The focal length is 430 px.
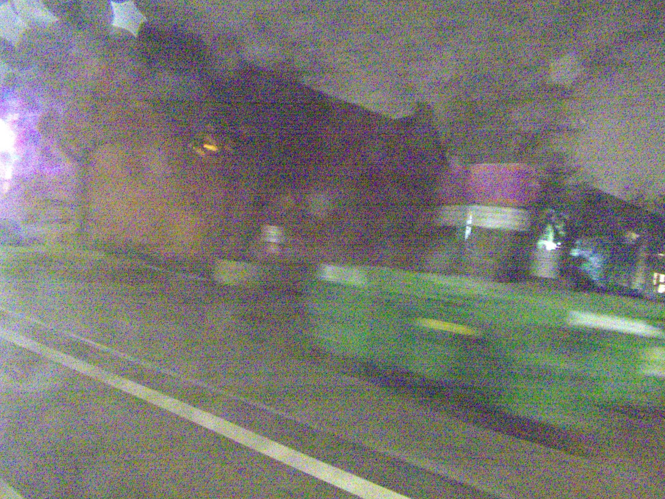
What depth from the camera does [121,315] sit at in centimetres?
827

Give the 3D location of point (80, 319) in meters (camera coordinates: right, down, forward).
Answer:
(-4.57, 1.22, 7.67)

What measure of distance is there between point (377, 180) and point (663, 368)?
2877 cm

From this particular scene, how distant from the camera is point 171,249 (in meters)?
22.9

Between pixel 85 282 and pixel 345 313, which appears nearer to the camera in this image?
pixel 345 313

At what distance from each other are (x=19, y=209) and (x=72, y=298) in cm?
1557

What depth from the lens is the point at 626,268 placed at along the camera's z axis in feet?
200

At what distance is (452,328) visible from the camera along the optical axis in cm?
485

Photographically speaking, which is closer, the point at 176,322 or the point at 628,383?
the point at 628,383

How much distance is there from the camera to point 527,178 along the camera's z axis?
6.21 m

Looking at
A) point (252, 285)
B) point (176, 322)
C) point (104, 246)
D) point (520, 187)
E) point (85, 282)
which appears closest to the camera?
point (520, 187)

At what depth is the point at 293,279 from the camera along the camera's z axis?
2752cm

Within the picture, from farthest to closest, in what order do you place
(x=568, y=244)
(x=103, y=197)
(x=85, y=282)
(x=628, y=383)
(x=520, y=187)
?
(x=568, y=244), (x=103, y=197), (x=85, y=282), (x=520, y=187), (x=628, y=383)

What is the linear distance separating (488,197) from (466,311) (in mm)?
2154

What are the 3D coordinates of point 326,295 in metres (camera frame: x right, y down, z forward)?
(-0.08, 0.60, 5.77)

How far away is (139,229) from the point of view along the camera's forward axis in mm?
24423

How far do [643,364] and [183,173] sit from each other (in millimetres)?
21765

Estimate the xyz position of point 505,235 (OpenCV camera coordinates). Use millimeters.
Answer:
(2526, -203, 6248)

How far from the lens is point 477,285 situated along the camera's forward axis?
5873 mm

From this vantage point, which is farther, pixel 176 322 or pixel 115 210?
pixel 115 210

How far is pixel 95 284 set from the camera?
1209cm

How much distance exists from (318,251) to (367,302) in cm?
2558

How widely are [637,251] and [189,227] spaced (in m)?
65.3
